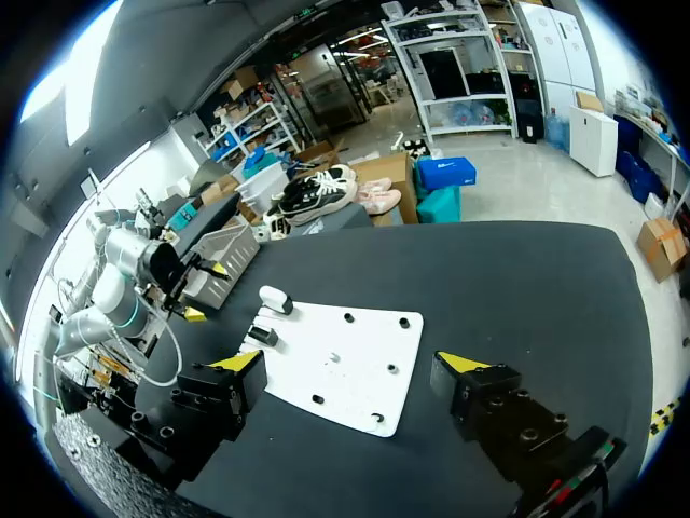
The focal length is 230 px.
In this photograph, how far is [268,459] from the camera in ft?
0.715

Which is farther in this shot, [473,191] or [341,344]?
[473,191]

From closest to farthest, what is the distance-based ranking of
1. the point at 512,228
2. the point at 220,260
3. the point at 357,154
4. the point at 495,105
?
1. the point at 512,228
2. the point at 220,260
3. the point at 495,105
4. the point at 357,154

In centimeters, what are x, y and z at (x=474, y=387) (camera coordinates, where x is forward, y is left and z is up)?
(6.3, -4.3, -4.1)

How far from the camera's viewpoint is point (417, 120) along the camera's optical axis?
322.1cm

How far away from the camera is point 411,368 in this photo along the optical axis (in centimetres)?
23.7

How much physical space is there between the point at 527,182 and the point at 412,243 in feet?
6.023

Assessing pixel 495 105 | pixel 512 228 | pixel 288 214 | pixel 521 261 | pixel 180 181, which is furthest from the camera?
pixel 180 181

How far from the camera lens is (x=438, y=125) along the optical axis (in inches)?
95.19

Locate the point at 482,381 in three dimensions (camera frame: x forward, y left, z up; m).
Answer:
(0.064, -0.047, -0.040)

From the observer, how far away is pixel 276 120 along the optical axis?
2.859 metres

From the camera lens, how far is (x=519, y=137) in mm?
1871

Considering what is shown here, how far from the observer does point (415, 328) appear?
0.268 m

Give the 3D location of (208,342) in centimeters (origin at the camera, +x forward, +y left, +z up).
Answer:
(43.0, 32.3, -16.4)

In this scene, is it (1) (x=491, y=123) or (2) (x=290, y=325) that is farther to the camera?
(1) (x=491, y=123)

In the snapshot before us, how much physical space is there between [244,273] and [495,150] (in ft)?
8.594

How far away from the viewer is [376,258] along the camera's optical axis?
389 millimetres

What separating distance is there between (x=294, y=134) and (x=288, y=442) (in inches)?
147.70

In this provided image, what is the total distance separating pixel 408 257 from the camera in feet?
1.184

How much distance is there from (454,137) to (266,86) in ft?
9.189

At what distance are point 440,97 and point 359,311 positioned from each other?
294.0cm

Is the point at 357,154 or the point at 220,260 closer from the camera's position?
the point at 220,260

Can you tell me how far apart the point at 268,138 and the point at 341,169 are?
3309mm
